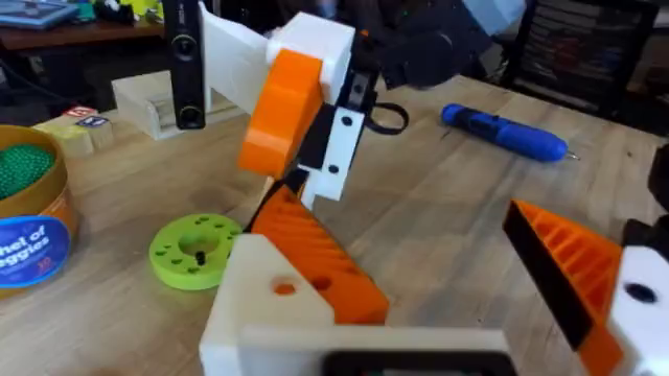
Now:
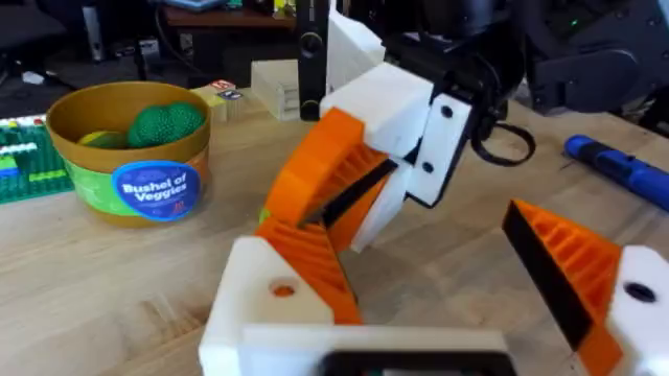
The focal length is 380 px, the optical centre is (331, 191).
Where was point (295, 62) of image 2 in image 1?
[165, 73]
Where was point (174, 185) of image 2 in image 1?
[30, 242]
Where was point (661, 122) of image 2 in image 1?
[517, 78]
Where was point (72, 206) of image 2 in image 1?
out of view
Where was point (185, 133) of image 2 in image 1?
[31, 179]
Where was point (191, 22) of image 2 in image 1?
[36, 43]
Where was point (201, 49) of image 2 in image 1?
[56, 72]
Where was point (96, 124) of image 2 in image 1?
out of view
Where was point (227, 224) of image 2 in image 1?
[112, 269]
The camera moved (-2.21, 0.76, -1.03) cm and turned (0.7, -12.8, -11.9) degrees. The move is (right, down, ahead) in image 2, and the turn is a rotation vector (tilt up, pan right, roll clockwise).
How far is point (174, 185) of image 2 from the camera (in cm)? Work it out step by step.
Same point in image 1: (30, 242)
Lens distortion: small
Corrected for the turn = (30, 242) rotated by (-0.7, 12.8, 11.9) degrees = (145, 193)
Parallax in x = 145 - 174 = -29 px
Pixels from centre = 145 - 331 = -186 px
Depth = (focal length · move right - pixels from centre · move ahead) / parallax = (380 · (-2.21) - (-186) · (-1.03)) / (-29) = (-839.8 - 191.58) / (-29) = -1031.38 / (-29) = 35.6 cm
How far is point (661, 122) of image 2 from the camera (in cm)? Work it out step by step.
Same point in image 1: (517, 78)
Lens distortion: small
Corrected for the turn = (517, 78) rotated by (-0.7, 12.8, 11.9) degrees = (660, 122)
Parallax in x = 660 - 661 = -1 px, too small to triangulate
Depth ≈ 157.5 cm
